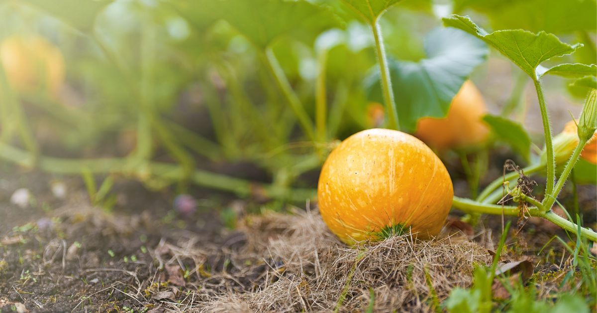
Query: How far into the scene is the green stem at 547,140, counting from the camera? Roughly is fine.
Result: 0.62 m
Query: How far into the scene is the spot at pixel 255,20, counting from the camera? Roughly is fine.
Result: 0.82 m
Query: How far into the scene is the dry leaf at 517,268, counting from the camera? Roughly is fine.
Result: 0.59 m
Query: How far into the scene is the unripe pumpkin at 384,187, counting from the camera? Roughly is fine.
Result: 0.63 m
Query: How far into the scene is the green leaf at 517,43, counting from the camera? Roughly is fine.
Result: 0.59 m
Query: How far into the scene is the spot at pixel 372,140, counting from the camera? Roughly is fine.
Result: 0.67 m
